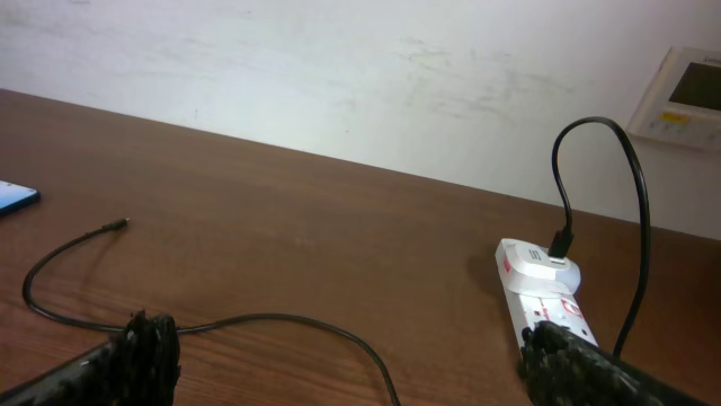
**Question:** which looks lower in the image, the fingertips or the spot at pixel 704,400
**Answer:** the spot at pixel 704,400

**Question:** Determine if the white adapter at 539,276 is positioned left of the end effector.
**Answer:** no

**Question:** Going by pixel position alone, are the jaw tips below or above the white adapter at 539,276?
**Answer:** below

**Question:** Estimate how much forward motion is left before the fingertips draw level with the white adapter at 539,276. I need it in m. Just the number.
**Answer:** 0.210

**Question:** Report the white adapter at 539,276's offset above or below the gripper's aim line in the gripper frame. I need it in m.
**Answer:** down: 0.134

